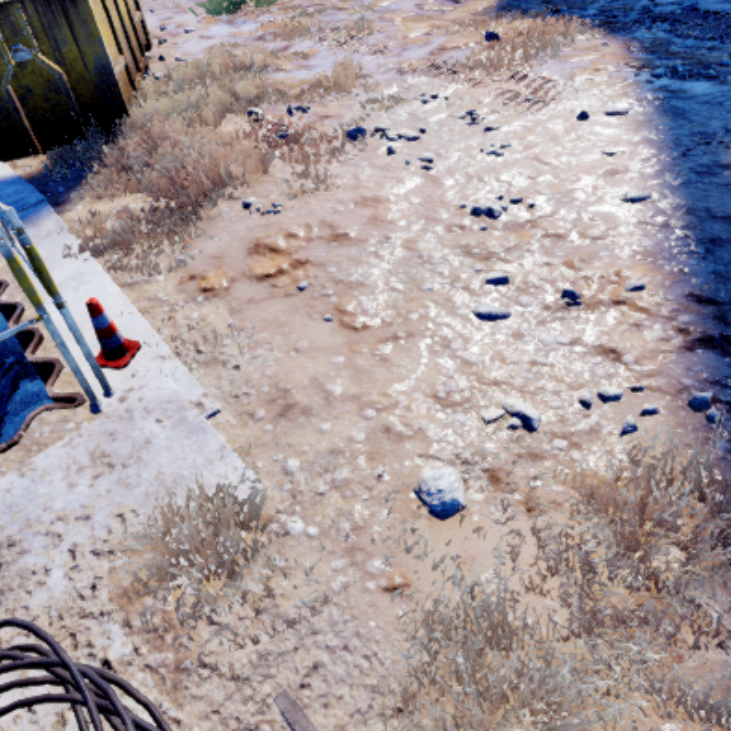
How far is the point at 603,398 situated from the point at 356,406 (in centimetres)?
132

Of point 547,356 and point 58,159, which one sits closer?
point 547,356

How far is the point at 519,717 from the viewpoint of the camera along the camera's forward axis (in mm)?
2316

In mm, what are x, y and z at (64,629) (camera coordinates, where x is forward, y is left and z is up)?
(2679, 1418, -1237)

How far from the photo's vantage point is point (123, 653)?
2590 mm

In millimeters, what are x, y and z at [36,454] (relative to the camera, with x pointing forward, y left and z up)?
(3502, 2063, -559)

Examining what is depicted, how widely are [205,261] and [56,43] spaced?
3.81 m

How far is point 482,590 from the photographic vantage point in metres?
2.51

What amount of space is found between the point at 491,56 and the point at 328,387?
5.73 metres

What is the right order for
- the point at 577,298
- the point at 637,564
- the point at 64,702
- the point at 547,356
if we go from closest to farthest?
the point at 64,702 → the point at 637,564 → the point at 547,356 → the point at 577,298

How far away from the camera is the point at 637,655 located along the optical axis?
7.93ft

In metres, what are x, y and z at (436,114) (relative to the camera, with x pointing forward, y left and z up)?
(6.56, -0.74, 2.76)

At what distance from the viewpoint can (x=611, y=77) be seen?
6.55 metres

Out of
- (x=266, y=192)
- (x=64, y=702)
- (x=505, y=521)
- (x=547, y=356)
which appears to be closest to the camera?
(x=64, y=702)

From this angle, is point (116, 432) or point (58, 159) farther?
point (58, 159)

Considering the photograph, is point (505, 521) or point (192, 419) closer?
point (505, 521)

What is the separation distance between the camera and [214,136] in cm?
612

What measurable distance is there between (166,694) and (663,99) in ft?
21.0

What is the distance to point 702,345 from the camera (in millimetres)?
3656

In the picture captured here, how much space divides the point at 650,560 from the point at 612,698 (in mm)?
561

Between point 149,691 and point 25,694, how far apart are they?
22.6 inches

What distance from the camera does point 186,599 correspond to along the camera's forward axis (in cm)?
270

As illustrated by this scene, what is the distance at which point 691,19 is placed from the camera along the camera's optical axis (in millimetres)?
7621
